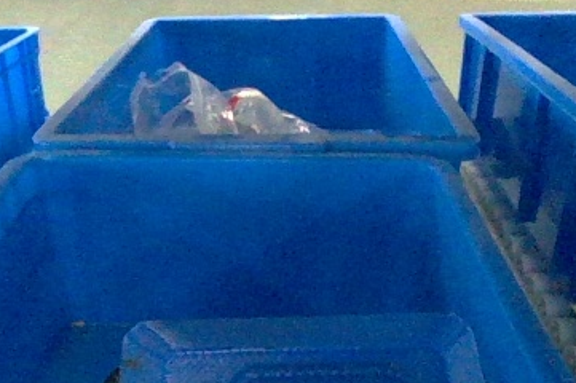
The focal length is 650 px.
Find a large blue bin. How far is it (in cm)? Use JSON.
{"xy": [374, 63], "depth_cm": 89.3}
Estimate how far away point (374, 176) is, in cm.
47.6
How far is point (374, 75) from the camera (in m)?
0.901
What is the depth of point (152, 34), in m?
0.875
